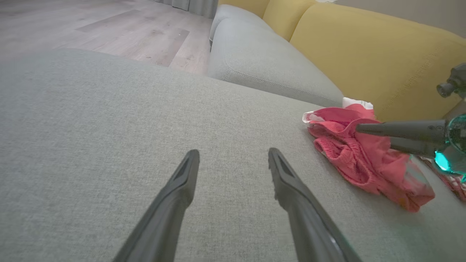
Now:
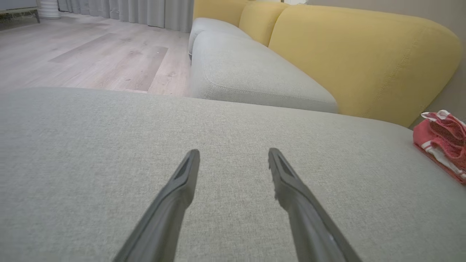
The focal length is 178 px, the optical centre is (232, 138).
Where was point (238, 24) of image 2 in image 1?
[262, 16]
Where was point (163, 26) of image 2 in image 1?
[187, 9]
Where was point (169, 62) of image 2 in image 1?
[189, 45]
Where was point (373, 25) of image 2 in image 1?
[397, 32]
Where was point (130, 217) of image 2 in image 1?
[156, 156]
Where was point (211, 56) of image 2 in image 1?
[232, 43]
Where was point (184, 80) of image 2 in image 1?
[201, 64]
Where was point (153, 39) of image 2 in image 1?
[176, 21]
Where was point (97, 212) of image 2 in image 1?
[130, 149]
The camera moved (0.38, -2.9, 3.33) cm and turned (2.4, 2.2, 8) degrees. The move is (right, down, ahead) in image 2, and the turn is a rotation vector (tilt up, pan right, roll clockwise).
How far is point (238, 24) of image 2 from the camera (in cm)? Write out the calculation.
In image 1: (262, 16)
Lens distortion: small
Corrected for the turn = (262, 16) rotated by (-2.4, -2.2, -8) degrees = (238, 25)
Shift in y = 25 - 24 = 1 px, too small to triangulate
Estimated depth ≈ 244.5 cm
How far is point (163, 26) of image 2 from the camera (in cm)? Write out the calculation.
In image 1: (187, 9)
Lens distortion: small
Corrected for the turn = (187, 9) rotated by (-2.4, -2.2, -8) degrees = (164, 26)
Shift in x = 164 - 163 = 1 px, too small to triangulate
Estimated depth ≈ 315.5 cm
